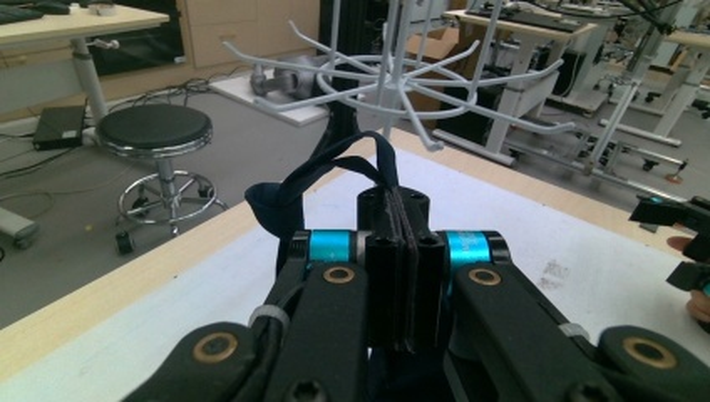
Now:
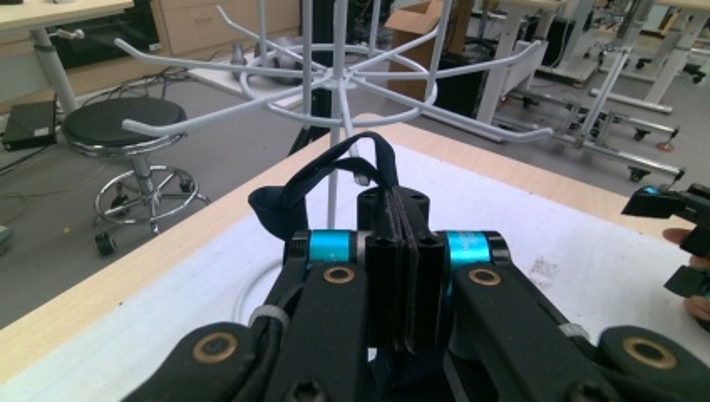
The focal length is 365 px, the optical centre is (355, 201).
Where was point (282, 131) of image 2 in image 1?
[298, 145]
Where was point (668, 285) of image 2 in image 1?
[668, 280]
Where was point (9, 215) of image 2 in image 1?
[34, 210]
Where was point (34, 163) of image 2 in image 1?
[60, 163]
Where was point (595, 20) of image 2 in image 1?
[605, 54]
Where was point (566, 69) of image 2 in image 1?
[576, 99]
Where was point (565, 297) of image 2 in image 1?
[575, 296]
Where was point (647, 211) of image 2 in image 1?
[652, 219]
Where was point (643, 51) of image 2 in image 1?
[653, 85]
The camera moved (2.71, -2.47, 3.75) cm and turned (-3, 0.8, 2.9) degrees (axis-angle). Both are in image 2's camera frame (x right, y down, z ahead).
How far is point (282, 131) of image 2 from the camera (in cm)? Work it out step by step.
Match in image 1: (298, 145)
Lens distortion: small
Without the rotation = (298, 145) rotated by (3, -0.8, -2.9) degrees = (289, 128)
Shift in x = 289 − 282 = 7 px, too small to triangulate
Depth by eye ≈ 189.5 cm
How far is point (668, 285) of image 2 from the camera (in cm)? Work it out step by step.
Match in image 1: (668, 280)
Lens distortion: small
Without the rotation = (668, 280) rotated by (3, -0.8, -2.9) degrees = (660, 244)
Shift in y = 244 − 285 = -41 px
Pixels from centre = 244 − 201 = 43 px
Depth = (focal length × move down − pixels from centre × move ahead) / shift = (365 × (-2.47) − 43 × 3.75) / (-41) = (-901.55 − 161.25) / (-41) = -1062.8 / (-41) = 25.9 cm
